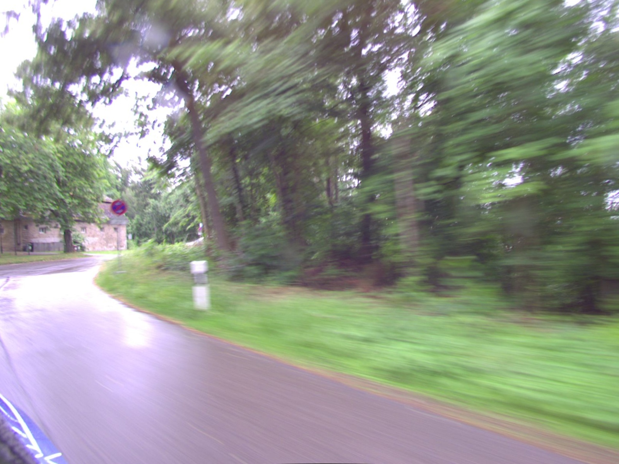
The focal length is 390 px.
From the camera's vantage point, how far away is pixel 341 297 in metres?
10.3

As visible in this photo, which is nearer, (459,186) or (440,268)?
(440,268)

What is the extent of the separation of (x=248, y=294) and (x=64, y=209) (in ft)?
136

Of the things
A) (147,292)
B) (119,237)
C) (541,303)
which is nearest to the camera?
(541,303)

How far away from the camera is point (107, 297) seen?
1181 cm

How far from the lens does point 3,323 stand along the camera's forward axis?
8135 mm

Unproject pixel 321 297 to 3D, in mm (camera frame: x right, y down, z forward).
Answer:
(349, 1746, 10672)

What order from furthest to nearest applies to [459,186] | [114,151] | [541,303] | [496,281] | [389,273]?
1. [114,151]
2. [459,186]
3. [389,273]
4. [496,281]
5. [541,303]

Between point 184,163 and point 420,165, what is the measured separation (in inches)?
363

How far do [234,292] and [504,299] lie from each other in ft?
22.0

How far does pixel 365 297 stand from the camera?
1050 cm

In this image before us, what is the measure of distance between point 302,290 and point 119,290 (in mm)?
5614

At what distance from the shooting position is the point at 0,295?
1335cm

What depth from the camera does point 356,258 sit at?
1532 cm

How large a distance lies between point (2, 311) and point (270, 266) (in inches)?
258

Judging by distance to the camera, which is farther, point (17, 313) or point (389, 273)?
point (389, 273)

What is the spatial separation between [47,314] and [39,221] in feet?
122

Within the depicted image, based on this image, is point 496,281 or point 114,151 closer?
point 496,281

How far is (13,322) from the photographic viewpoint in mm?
8207

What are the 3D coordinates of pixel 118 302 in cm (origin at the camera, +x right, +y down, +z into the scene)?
(-509, 184, 1060)

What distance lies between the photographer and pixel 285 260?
475 inches

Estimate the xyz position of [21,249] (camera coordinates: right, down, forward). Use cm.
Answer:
(-3235, 191, 4516)

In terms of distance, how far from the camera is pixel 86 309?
9.66 meters
